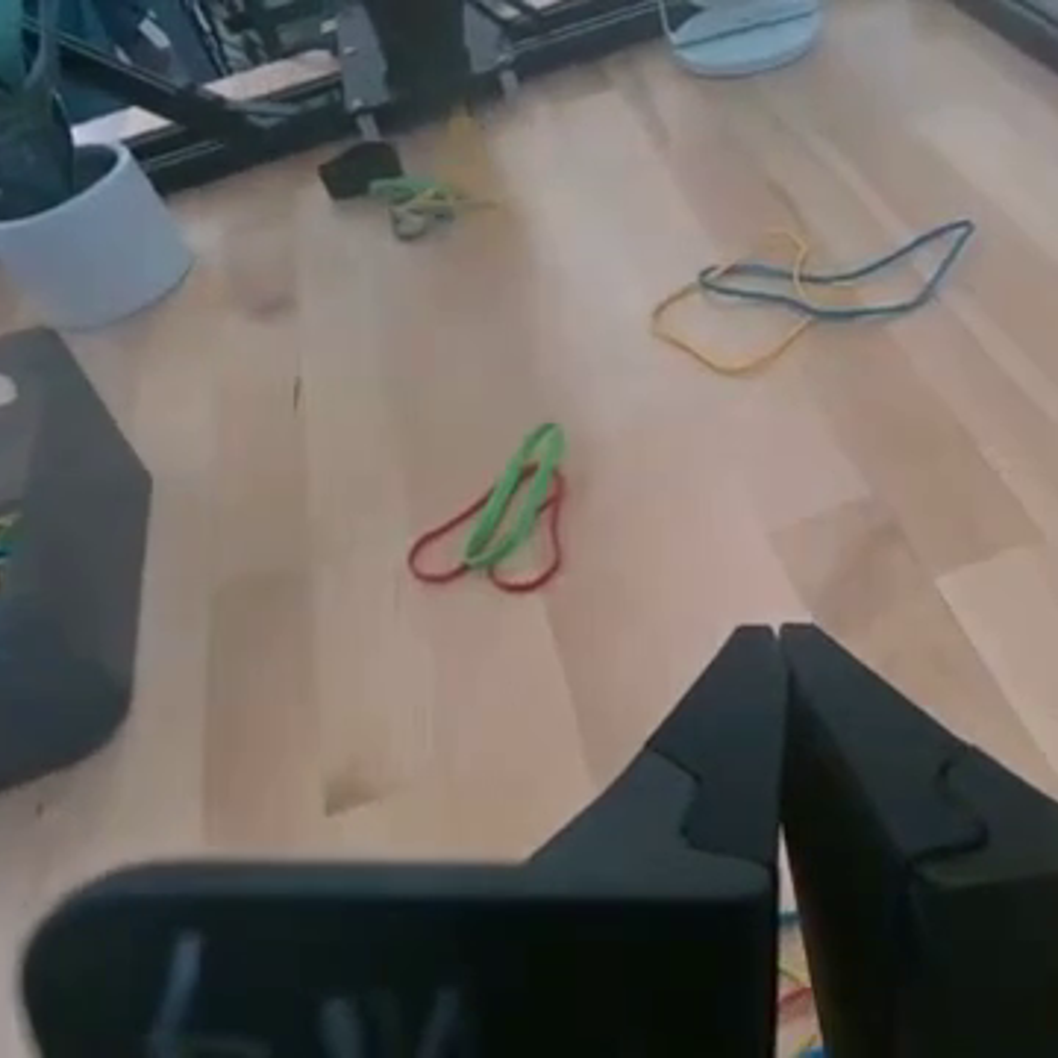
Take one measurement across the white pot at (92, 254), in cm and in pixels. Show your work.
Physical size ≈ 9.5 cm
Opposite edges: (12, 275), (162, 200)
Size in the image = sqrt((162 - 12)^2 + (275 - 200)^2) = 168 px
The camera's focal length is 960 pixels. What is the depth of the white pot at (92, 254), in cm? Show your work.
Distance from the camera = focal length * physical size / size in the image = 960 * 9.5 / 168 = 54.3 cm
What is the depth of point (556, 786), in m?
0.323
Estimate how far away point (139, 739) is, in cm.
36.8
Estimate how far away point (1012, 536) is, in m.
0.359
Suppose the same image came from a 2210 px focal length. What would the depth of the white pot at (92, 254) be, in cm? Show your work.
Distance from the camera = focal length * physical size / size in the image = 2210 * 9.5 / 168 = 125.0 cm
